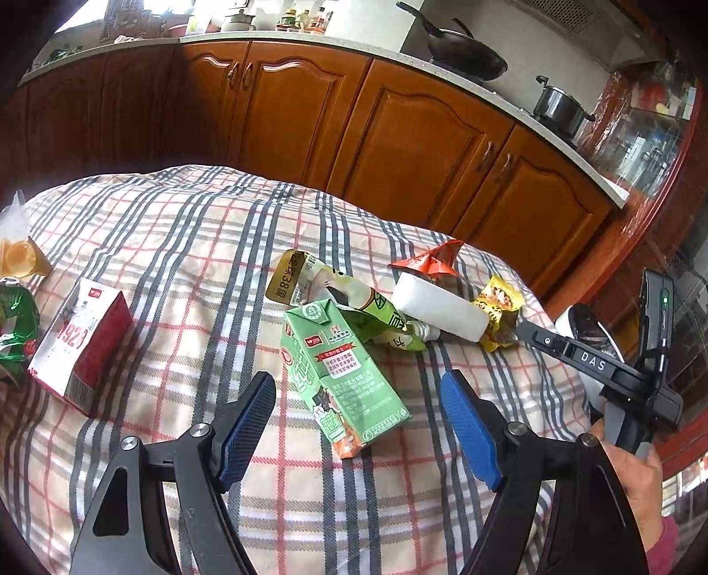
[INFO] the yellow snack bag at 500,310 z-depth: 23.5 cm
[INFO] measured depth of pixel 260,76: 66.4 cm
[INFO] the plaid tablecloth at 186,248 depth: 21.9 cm
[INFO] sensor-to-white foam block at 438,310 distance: 21.5 cm
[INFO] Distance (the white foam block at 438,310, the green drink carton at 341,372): 10.7 cm
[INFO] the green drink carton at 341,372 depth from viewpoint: 14.3 cm
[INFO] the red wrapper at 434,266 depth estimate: 25.1 cm
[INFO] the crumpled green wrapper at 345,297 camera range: 20.1 cm
